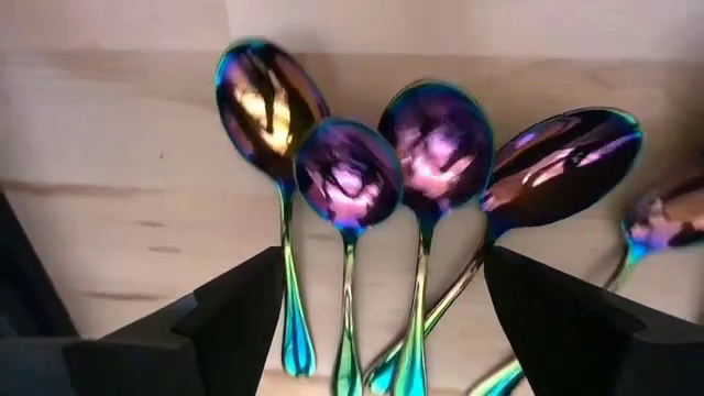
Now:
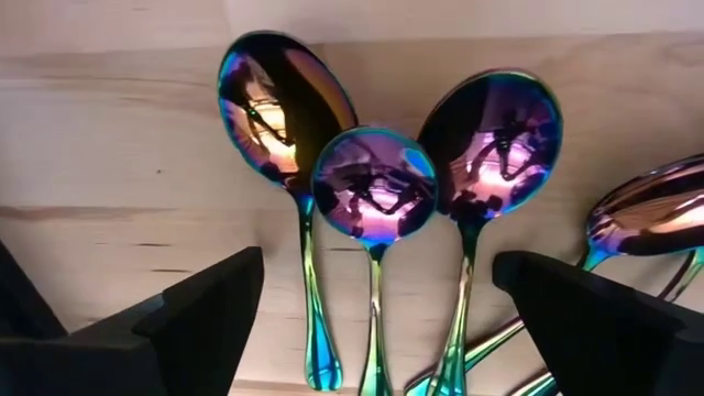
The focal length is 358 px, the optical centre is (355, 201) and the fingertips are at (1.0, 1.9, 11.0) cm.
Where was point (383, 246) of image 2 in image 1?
[355, 235]
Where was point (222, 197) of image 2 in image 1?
[214, 180]
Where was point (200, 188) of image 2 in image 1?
[195, 172]
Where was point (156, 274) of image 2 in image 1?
[153, 253]
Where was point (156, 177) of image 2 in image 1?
[158, 161]
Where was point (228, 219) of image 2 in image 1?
[218, 201]
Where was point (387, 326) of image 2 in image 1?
[358, 314]
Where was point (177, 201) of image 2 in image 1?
[175, 183]
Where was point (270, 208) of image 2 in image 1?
[254, 191]
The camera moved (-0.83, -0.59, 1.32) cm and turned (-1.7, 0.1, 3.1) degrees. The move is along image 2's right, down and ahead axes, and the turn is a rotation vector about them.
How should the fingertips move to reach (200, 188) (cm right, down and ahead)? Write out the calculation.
Same point in image 1: (195, 172)
Lens distortion: small
With the camera's turn undone = (195, 172) rotated by (1.7, -0.1, -3.1) degrees = (192, 170)
Parallax in y = 170 - 188 = -18 px
Pixels from centre = 170 - 201 = -31 px
Depth = (focal length * move down - pixels from centre * move ahead) / parallax = (358 * (-0.59) - (-31) * 1.32) / (-18) = (-211.22 - (-40.92)) / (-18) = -170.3 / (-18) = 9.5 cm
Right of the camera = (x - centre x) * depth / focal length = (200 - 355) * 9.5 / 358 = -4.1 cm
Down from the camera = (y - centre y) * depth / focal length = (188 - 201) * 9.5 / 358 = -0.3 cm
From the fingertips = (right, down, depth) - fingertips = (-4.1, -0.3, 9.5) - (1.0, 1.9, 11.0) = (-5.1, -2.2, -1.5) cm
Between the fingers? no
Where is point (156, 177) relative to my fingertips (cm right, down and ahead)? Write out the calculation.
Same point in image 1: (158, 161)
Lens distortion: small
With the camera's turn undone = (158, 161) rotated by (1.7, -0.1, -3.1) degrees = (154, 161)
Parallax in y = 161 - 177 = -16 px
Pixels from centre = 161 - 201 = -40 px
Depth = (focal length * move down - pixels from centre * move ahead) / parallax = (358 * (-0.59) - (-40) * 1.32) / (-16) = (-211.22 - (-52.8)) / (-16) = -158.42 / (-16) = 9.9 cm
Right of the camera = (x - centre x) * depth / focal length = (156 - 355) * 9.9 / 358 = -5.5 cm
Down from the camera = (y - centre y) * depth / focal length = (177 - 201) * 9.9 / 358 = -0.7 cm
From the fingertips = (right, down, depth) - fingertips = (-5.5, -0.7, 9.9) - (1.0, 1.9, 11.0) = (-6.5, -2.6, -1.1) cm
Between the fingers? no
